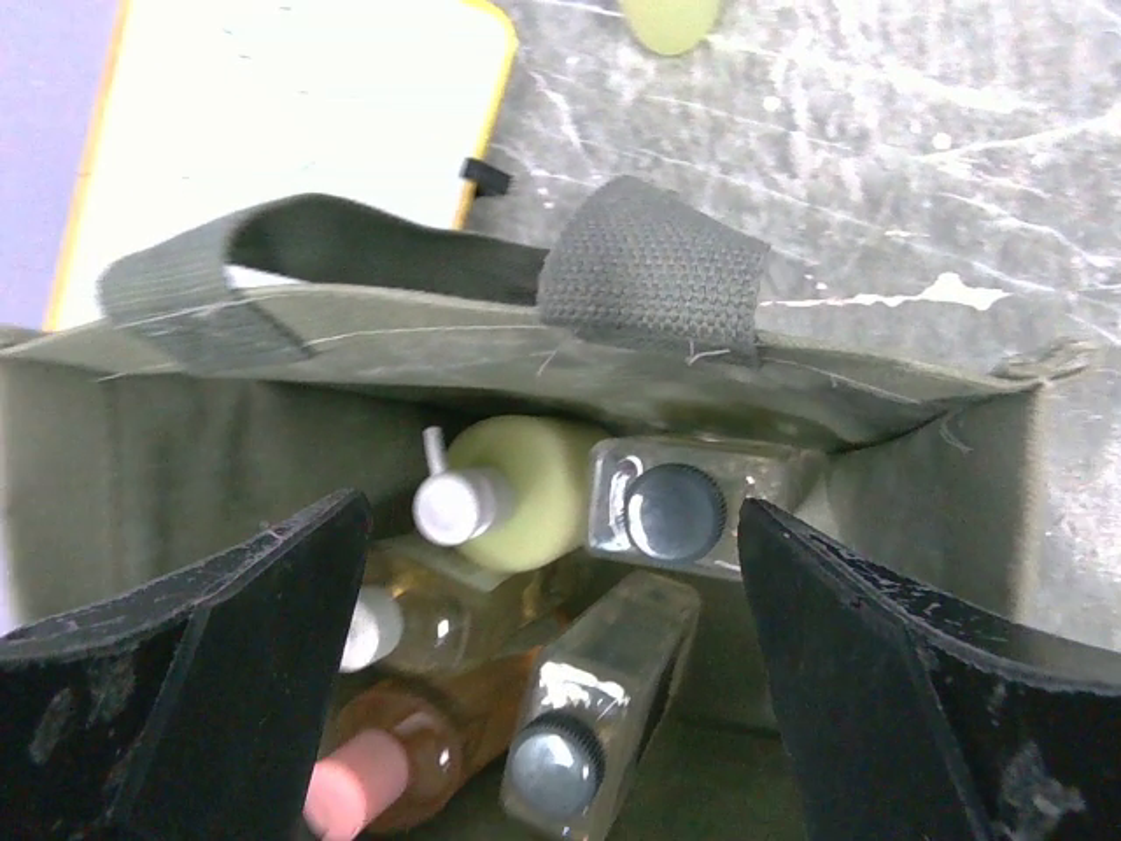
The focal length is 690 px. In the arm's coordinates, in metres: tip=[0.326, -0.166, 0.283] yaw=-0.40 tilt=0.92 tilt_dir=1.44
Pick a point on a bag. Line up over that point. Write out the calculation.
Bag: at (235, 393)
Going straight down, the gripper lands at: (660, 479)
Offset right in the picture ~ -0.147 m
Offset up in the picture ~ 0.031 m
Picture right, in the arm's axes = (cos(yaw), sin(yaw)) = (cos(-0.40), sin(-0.40)) = (0.921, -0.389)
Picture up, in the arm's axes = (-sin(yaw), cos(yaw)) = (0.389, 0.921)
Move = offset right * picture right + offset up * picture up = -0.147 * (0.921, -0.389) + 0.031 * (0.389, 0.921) = (-0.123, 0.086) m
New position = tip + move = (0.326, -0.166) + (-0.123, 0.086) = (0.203, -0.080) m
Length of the move = sqrt((-0.123)**2 + 0.086**2) = 0.150 m
Lined up before moving (within 0.02 m)? 0.150 >= 0.02, so no
